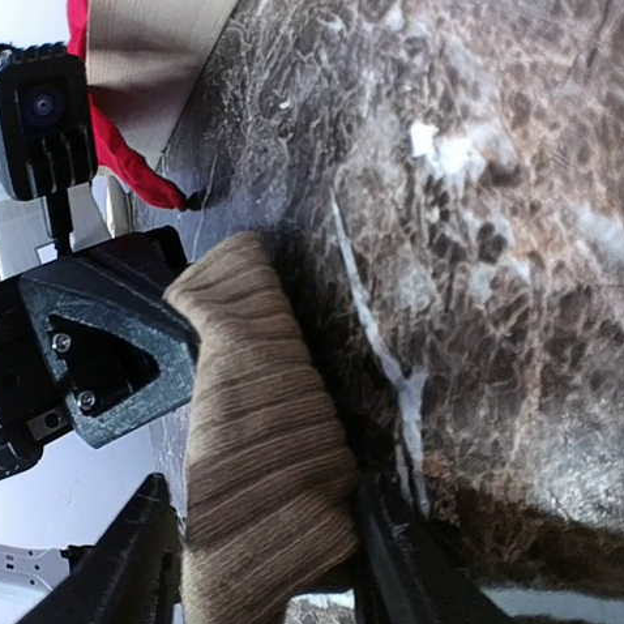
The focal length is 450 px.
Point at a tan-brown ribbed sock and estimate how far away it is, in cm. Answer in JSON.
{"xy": [269, 460], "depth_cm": 8.2}
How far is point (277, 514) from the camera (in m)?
0.076
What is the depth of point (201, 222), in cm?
21.0
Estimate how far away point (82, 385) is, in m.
0.140
